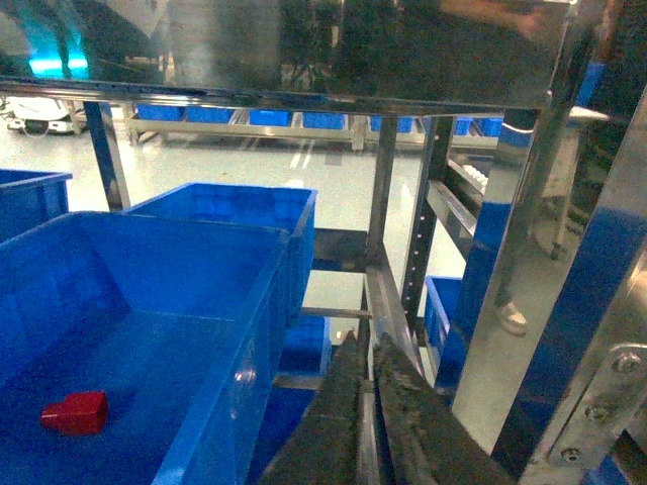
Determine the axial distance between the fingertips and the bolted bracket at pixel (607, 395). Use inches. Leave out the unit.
4.4

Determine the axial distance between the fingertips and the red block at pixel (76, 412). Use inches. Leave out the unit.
7.9

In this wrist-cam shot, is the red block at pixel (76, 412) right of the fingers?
No.

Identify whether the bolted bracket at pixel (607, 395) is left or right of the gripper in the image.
right

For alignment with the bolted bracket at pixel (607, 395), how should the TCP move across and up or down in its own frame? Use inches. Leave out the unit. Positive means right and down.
6.8, 5.8

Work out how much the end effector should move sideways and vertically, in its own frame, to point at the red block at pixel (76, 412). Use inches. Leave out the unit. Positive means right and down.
-10.9, 11.3

